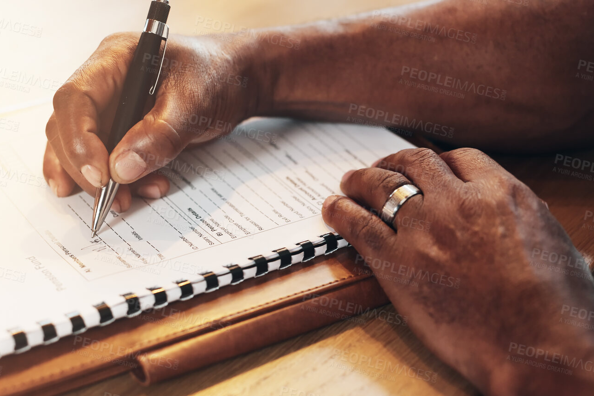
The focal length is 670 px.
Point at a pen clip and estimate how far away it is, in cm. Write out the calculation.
Location: (160, 63)
Opposite edges: (152, 94), (168, 27)
Apparent span = √((168 − 152)² + (94 − 27)²) = 69 px
True span ≈ 3.8 cm
Depth = focal length × true span / apparent span = 670 × 3.8 / 69 = 36.9 cm
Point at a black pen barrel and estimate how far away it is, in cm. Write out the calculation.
Location: (135, 87)
Opposite edges: (110, 151), (155, 34)
Apparent span = √((155 − 110)² + (151 − 34)²) = 125 px
True span ≈ 6.8 cm
Depth = focal length × true span / apparent span = 670 × 6.8 / 125 = 36.4 cm
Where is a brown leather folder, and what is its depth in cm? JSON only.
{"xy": [94, 347], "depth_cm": 28.7}
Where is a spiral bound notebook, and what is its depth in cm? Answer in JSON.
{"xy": [137, 253], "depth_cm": 33.0}
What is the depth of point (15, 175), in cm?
37.4
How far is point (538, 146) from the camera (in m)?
0.44
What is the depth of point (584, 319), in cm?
29.9
